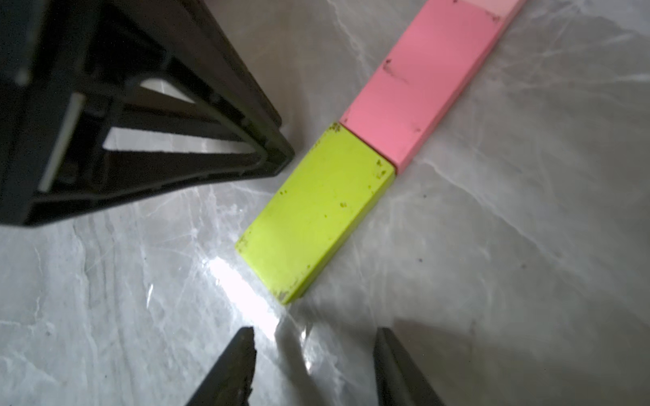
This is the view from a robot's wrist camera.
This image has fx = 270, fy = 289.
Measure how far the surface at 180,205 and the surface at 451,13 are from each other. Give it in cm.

13.9 cm

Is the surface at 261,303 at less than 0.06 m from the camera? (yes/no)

no

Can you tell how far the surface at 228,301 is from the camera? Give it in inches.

4.7 in

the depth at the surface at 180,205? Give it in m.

0.132 m

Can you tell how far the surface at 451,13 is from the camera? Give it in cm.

9.9 cm

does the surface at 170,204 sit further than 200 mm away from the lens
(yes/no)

no

